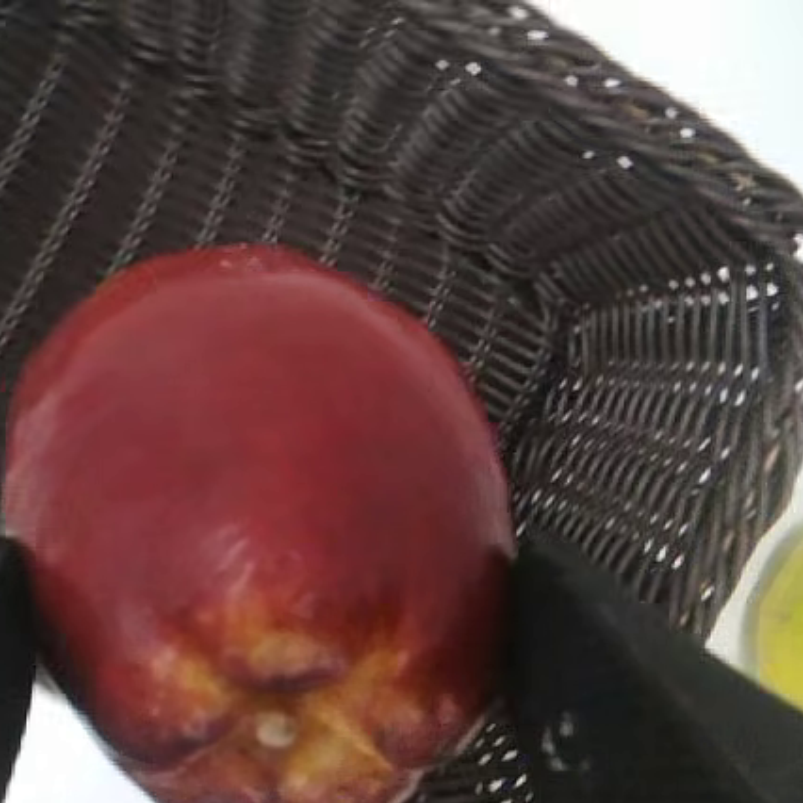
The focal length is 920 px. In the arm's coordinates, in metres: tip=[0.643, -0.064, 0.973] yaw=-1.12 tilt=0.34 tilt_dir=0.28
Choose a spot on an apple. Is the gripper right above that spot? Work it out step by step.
Apple: at (259, 509)
Spot straight below the gripper: (272, 612)
Error right in the picture ≈ -0.003 m
Error up in the picture ≈ 0.018 m
Picture right, in the arm's axes = (cos(yaw), sin(yaw)) = (cos(-1.12), sin(-1.12)) = (0.436, -0.900)
Picture up, in the arm's axes = (-sin(yaw), cos(yaw)) = (0.900, 0.436)
Move = error right * picture right + error up * picture up = -0.003 * (0.436, -0.900) + 0.018 * (0.900, 0.436) = (0.015, 0.011) m
Target = tip + move = (0.643, -0.064) + (0.015, 0.011) = (0.658, -0.053) m
Length of the move = sqrt(0.015^2 + 0.011^2) = 0.019 m
Lined up (within 0.02 m)? 0.019 < 0.02, so yes
